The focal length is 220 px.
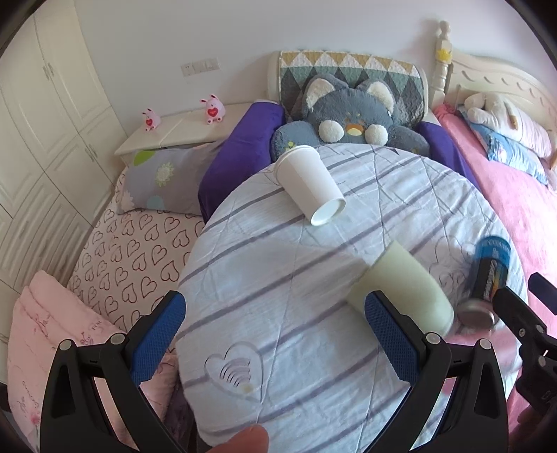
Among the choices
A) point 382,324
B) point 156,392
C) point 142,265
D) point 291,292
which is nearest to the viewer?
point 382,324

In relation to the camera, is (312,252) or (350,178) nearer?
(312,252)

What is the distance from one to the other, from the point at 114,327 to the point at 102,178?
1433 mm

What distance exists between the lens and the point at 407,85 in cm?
68.9

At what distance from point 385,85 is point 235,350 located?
3.250 feet

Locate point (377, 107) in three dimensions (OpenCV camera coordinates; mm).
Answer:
(391, -469, 701)

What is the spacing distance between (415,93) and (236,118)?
90.3 centimetres

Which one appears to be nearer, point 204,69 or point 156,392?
point 156,392

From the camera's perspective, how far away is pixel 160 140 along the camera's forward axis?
1.06 meters

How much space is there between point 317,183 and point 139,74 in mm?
1607

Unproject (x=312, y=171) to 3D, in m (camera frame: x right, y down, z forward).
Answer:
(0.043, -0.069, 0.267)

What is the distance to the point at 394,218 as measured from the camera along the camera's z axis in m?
0.28

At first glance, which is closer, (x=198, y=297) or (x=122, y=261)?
(x=198, y=297)

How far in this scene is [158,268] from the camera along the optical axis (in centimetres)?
77.5

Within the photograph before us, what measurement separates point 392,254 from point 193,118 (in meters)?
1.33

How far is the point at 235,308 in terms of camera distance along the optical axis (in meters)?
0.23

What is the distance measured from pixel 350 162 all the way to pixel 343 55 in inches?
31.13

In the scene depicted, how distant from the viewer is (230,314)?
0.746 ft

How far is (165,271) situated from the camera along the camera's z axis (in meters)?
0.76

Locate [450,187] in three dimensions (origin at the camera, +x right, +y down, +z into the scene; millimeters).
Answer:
(315, -72, 300)

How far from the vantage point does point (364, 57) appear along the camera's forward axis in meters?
0.72

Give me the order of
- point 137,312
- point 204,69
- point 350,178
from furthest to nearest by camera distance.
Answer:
1. point 204,69
2. point 137,312
3. point 350,178

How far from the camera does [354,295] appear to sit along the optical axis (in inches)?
7.24
